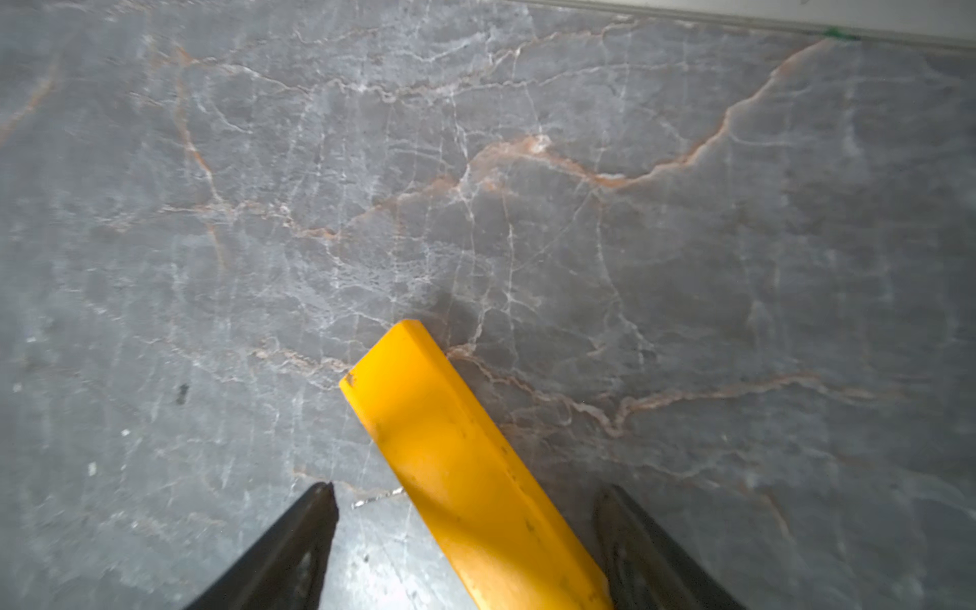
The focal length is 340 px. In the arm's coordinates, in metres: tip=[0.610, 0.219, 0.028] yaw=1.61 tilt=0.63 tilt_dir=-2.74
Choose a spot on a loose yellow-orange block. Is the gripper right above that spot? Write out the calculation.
Loose yellow-orange block: at (465, 476)
Where the gripper would land: (472, 500)
Gap right in the image ≈ 0.000 m
Gap up in the image ≈ 0.009 m
Image right, in the arm's axes = (cos(yaw), sin(yaw)) = (cos(1.61), sin(1.61)) = (-0.039, 0.999)
Image up, in the arm's axes = (-sin(yaw), cos(yaw)) = (-0.999, -0.039)
Move = gap right · image right + gap up · image up = 0.000 · (-0.039, 0.999) + 0.009 · (-0.999, -0.039) = (-0.009, 0.000) m
Target = tip + move = (0.610, 0.219) + (-0.009, 0.000) = (0.601, 0.219) m
Length of the move = √((-0.009)² + 0.000²) = 0.009 m
Lined up (within 0.02 m)? 0.009 < 0.02, so yes
